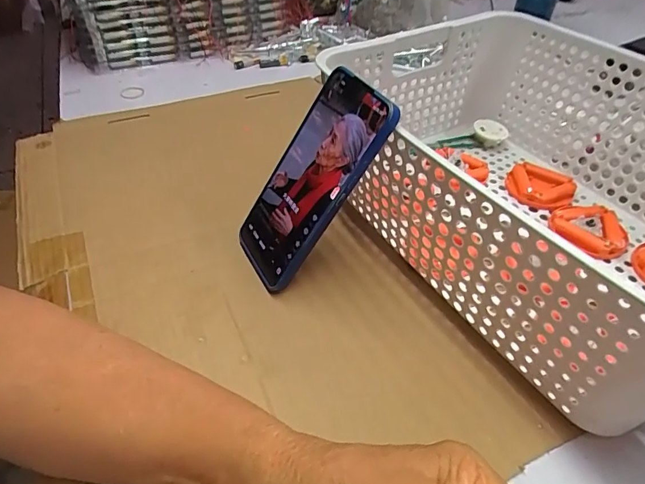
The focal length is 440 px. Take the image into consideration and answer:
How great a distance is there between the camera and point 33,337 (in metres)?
0.25

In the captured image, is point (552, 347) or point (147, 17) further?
point (147, 17)

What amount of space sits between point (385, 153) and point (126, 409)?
23.1 cm

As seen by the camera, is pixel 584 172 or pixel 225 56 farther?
pixel 225 56

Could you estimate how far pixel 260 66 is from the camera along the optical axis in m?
0.67

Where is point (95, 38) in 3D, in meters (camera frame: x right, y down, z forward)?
(-0.312, -0.280, 0.596)

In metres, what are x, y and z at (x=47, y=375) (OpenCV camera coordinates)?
(-0.144, 0.070, 0.226)

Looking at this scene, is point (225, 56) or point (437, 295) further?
point (225, 56)

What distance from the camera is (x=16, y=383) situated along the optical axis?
0.22 meters

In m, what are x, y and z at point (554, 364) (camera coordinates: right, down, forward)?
(0.141, 0.074, 0.272)

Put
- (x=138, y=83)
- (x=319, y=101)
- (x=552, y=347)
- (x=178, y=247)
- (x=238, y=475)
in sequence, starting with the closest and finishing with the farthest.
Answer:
1. (x=238, y=475)
2. (x=552, y=347)
3. (x=319, y=101)
4. (x=178, y=247)
5. (x=138, y=83)

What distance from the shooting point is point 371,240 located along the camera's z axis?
15.79 inches

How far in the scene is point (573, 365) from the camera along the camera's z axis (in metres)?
0.26

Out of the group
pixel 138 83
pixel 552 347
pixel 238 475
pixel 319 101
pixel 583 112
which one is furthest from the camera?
pixel 138 83

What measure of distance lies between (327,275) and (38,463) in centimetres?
22.8

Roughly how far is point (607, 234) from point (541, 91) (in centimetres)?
17.2

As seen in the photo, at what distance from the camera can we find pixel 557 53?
0.45m

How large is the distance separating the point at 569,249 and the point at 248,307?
21.9 cm

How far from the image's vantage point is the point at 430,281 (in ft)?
1.17

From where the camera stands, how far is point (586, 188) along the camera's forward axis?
17.96 inches

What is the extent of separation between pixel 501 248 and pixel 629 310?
72 millimetres

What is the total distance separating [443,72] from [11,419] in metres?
0.47

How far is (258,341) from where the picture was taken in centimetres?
32.0
